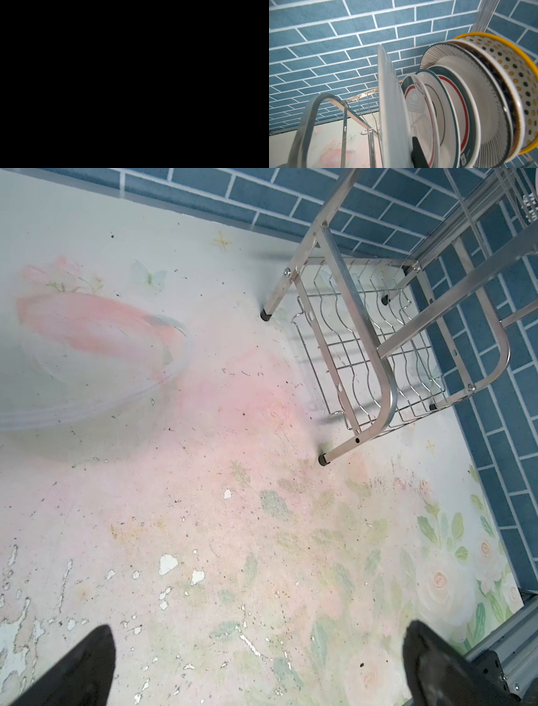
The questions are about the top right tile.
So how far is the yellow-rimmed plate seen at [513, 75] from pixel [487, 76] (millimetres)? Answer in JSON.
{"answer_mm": 32}
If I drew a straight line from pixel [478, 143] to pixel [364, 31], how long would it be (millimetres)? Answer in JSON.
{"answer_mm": 363}
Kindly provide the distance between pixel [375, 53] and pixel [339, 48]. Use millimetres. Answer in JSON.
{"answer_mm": 117}
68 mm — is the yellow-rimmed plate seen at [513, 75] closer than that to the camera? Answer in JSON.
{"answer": false}
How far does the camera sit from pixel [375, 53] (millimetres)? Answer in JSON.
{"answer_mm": 355}
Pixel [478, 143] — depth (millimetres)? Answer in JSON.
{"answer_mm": 110}
